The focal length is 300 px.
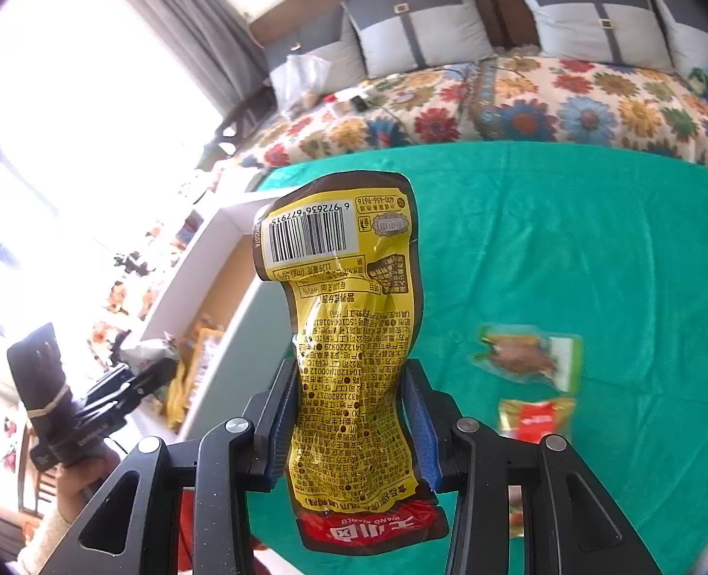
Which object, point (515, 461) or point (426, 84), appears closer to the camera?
point (515, 461)

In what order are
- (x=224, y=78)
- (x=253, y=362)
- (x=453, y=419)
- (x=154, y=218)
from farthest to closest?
(x=224, y=78) → (x=154, y=218) → (x=253, y=362) → (x=453, y=419)

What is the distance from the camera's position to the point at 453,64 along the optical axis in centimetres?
85.4

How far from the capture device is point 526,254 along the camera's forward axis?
32.3cm

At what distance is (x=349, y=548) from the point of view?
8.2 cm

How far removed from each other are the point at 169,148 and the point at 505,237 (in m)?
1.901

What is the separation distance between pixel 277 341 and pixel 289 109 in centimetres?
123.7

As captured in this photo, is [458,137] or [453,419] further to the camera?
[458,137]

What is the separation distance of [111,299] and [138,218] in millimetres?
645

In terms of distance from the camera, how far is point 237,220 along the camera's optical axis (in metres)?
0.622

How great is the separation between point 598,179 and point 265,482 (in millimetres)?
497

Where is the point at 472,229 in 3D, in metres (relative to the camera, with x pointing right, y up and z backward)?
(0.158, 0.077, -0.380)

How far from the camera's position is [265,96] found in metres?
1.507

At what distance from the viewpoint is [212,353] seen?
0.465m

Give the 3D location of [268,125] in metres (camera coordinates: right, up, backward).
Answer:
(-0.447, 0.855, -1.390)

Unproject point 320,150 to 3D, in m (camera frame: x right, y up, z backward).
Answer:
(-0.120, 0.492, -1.007)

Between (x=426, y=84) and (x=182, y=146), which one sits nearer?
(x=426, y=84)

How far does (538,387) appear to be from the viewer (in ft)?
0.799

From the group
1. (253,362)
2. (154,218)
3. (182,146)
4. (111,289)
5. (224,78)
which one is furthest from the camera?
(182,146)

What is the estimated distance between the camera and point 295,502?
0.295ft

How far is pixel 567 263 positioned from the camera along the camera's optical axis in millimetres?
289

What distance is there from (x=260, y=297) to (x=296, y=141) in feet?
2.875
